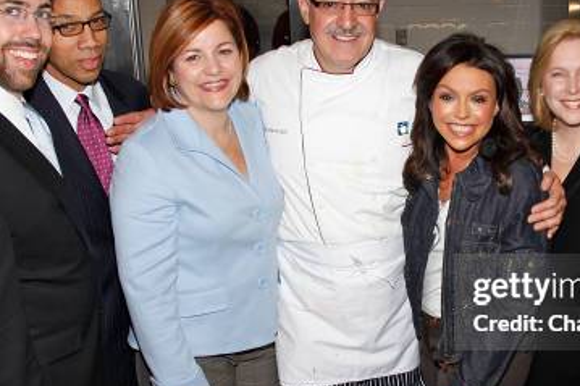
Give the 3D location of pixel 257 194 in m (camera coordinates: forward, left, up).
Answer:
(1.72, 0.07, 0.00)

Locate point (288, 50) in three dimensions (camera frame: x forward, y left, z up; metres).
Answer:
(1.97, 0.00, 0.37)

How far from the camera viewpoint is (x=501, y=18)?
182 inches

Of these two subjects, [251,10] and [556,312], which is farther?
[251,10]

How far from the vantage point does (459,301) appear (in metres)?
1.65

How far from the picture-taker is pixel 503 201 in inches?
63.4

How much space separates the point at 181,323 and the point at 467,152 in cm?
75

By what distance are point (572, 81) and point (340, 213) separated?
2.07 ft

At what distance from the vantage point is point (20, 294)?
1442mm

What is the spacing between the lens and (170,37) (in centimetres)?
165

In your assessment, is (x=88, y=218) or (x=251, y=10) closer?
(x=88, y=218)

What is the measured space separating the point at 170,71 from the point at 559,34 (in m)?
0.91

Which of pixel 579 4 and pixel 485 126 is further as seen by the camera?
pixel 579 4

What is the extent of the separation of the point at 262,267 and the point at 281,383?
1.12 feet

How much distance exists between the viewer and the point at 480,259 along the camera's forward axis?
1.63 metres

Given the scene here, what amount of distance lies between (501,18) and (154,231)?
3634mm

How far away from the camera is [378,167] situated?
182 centimetres

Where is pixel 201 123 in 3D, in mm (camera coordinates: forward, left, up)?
(1719, 197, 156)

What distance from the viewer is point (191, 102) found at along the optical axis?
170 centimetres

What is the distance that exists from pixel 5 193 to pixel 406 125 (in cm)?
91

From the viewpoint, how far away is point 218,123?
5.71 feet
